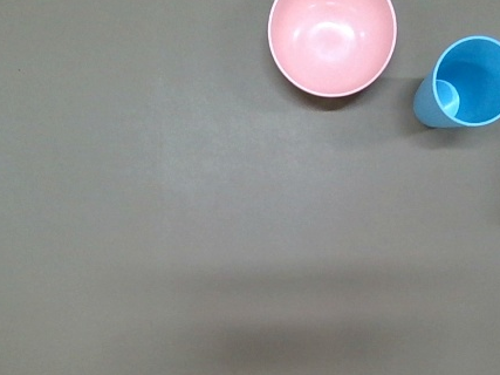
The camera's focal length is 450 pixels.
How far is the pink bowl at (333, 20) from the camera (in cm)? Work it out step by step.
Physical span ≈ 13.6 cm
Edges: (268, 31), (396, 31)
Span in the image = 396 − 268 = 128 px
Distance from the camera = focal length × physical span ÷ span in the image = 450 × 13.6 ÷ 128 = 47.8 cm
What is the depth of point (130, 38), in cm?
52.3
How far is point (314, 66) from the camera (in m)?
0.52
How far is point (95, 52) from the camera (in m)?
0.52
